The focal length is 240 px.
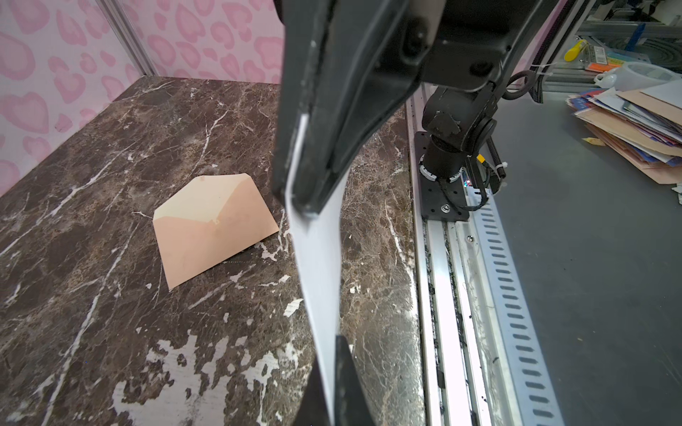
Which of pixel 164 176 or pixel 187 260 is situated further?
pixel 164 176

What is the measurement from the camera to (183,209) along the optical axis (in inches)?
14.70

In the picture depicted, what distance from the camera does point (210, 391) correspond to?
25.4 centimetres

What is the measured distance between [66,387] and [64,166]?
15.51 inches

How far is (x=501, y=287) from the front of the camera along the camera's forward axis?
1.017 feet

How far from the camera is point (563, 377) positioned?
25.5cm

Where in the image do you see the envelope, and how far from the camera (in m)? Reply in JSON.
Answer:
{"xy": [214, 228], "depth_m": 0.351}

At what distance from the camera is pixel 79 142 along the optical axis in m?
0.492

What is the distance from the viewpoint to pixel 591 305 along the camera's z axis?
0.294 meters

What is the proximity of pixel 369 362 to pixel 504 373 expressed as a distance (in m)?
0.147

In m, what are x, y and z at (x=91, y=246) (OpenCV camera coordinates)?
(-0.357, 0.047, 0.355)

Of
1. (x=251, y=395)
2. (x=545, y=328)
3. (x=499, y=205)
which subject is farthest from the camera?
(x=499, y=205)

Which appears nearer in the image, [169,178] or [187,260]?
[187,260]

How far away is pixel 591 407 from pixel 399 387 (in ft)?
0.631

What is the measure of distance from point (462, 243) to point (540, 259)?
0.103 m

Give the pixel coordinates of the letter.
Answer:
[319,265]

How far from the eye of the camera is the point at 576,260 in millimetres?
327

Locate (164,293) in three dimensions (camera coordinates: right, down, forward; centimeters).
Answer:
(-21.9, 9.9, 31.4)

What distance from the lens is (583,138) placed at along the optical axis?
462 mm
